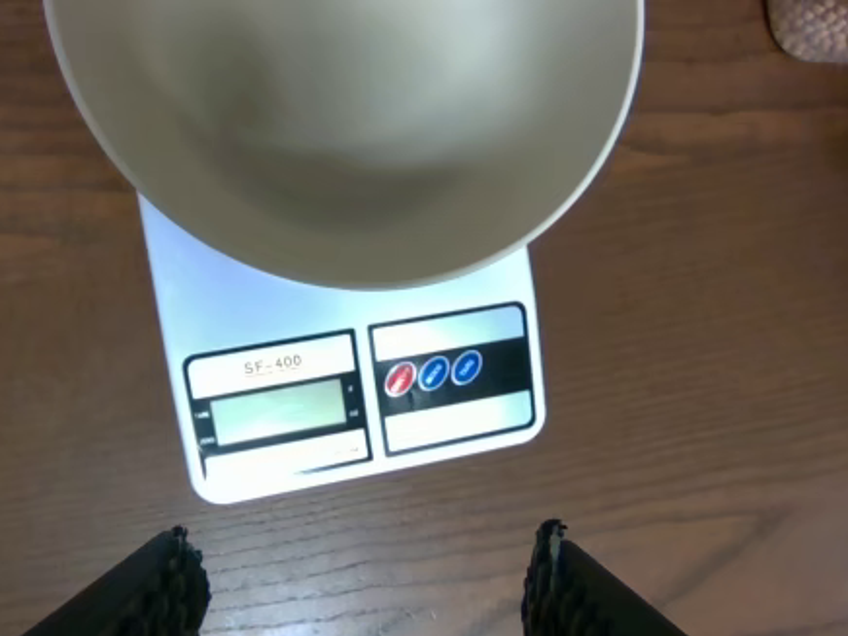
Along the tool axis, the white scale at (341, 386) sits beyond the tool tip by 154 mm.
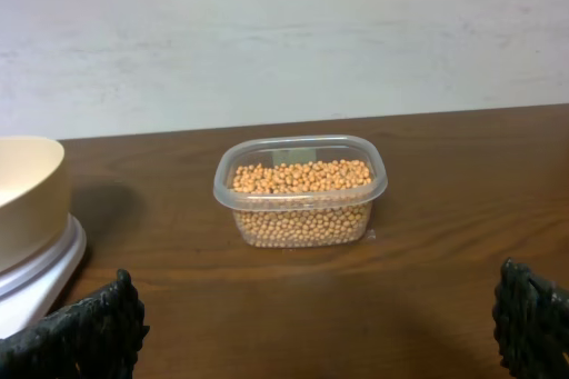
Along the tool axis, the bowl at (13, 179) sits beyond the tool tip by 251 mm.
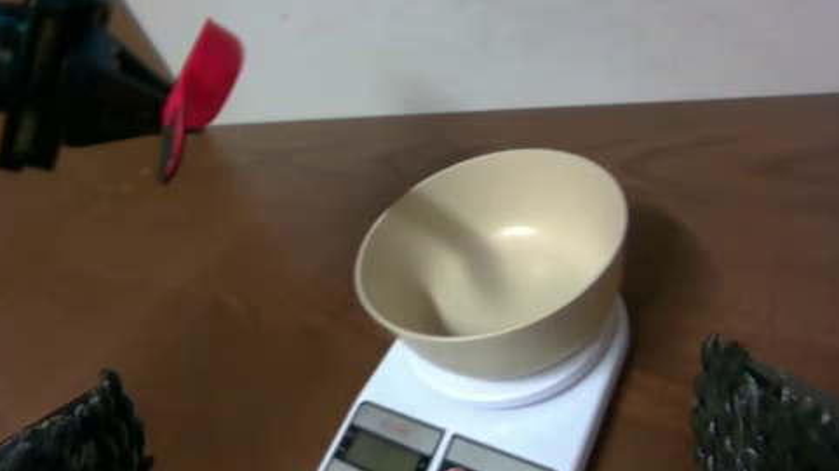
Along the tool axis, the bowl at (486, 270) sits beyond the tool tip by 281 mm.
